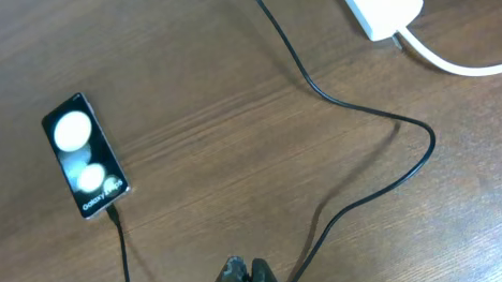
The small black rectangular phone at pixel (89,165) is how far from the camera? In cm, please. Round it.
44 cm
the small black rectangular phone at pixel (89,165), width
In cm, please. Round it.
7 cm
